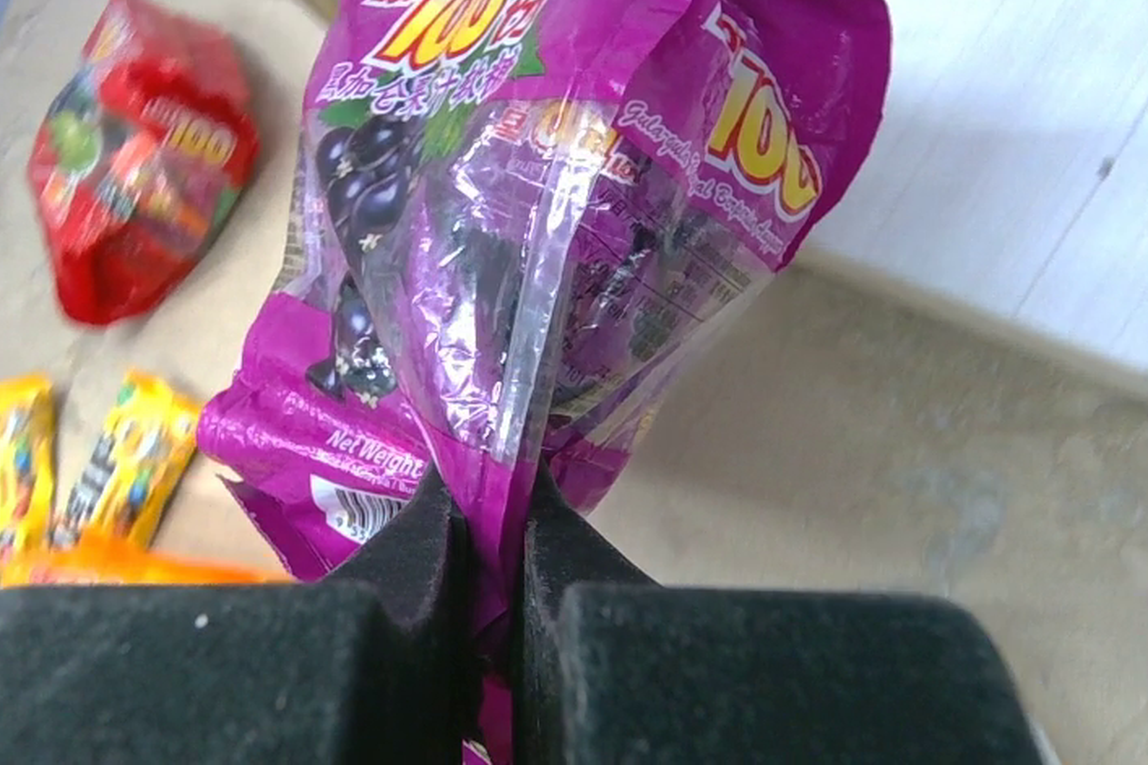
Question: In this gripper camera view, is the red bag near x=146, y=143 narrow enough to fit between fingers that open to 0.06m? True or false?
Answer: False.

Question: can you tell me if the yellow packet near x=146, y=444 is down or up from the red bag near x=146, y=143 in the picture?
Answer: Down.

